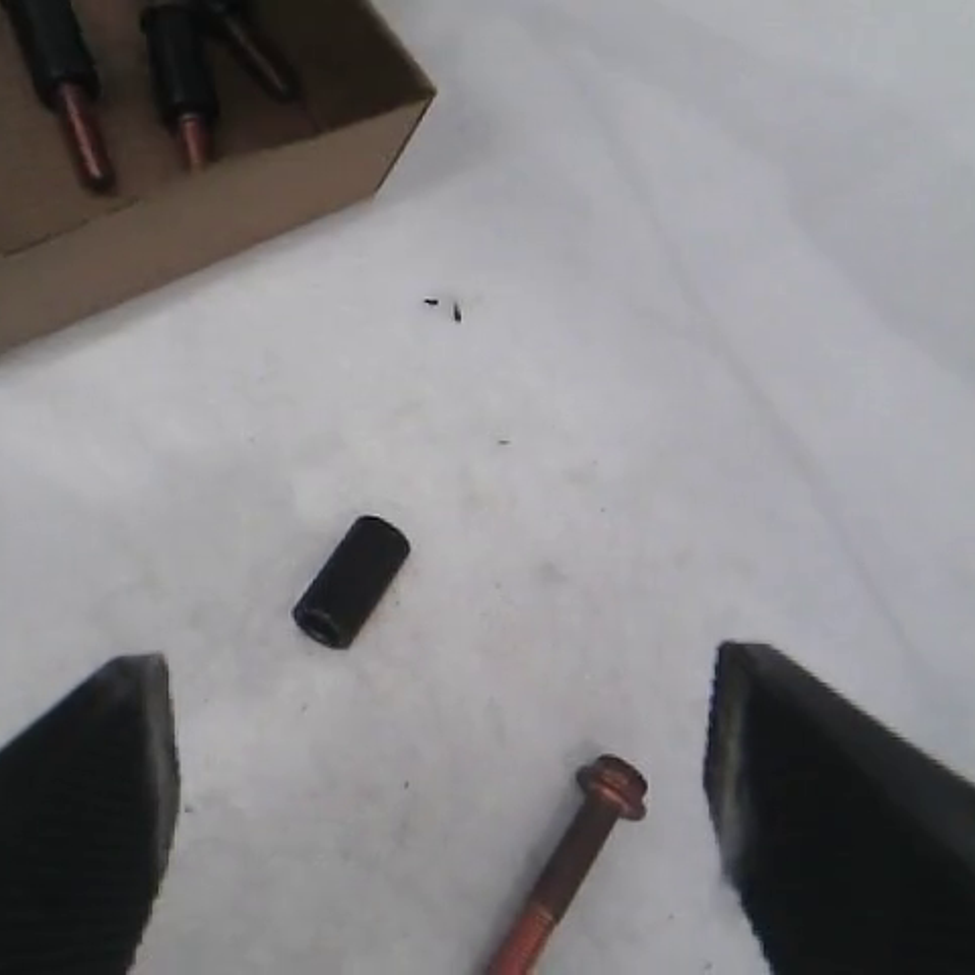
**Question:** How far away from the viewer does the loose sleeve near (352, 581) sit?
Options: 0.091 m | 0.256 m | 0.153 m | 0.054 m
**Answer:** 0.256 m

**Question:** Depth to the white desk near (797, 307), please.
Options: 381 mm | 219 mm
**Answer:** 381 mm

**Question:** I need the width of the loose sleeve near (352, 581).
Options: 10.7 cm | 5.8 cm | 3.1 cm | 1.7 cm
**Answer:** 1.7 cm

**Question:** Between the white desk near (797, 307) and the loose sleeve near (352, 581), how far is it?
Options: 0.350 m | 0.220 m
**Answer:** 0.220 m

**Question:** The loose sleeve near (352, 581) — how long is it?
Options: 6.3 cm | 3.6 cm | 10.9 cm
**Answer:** 3.6 cm

